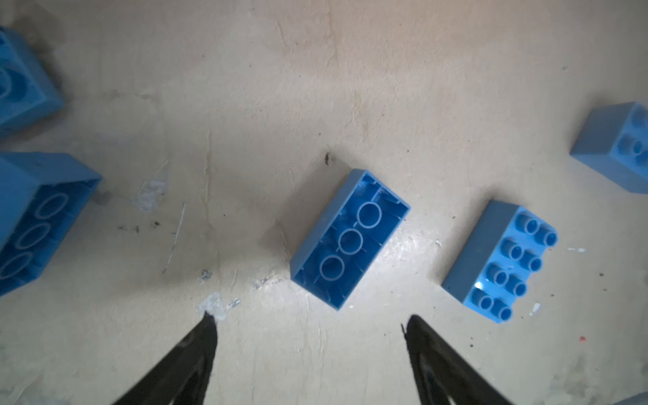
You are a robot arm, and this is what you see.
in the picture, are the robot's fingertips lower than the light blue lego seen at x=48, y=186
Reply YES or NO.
YES
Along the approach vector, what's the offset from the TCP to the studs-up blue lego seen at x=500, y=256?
about 0.042 m
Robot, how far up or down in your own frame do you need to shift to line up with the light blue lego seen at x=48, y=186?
up: 0.047 m
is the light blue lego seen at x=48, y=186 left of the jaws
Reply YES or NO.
YES
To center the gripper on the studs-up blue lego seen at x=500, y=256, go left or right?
right
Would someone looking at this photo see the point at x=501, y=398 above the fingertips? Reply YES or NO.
NO
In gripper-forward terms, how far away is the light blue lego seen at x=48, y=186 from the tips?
about 0.028 m
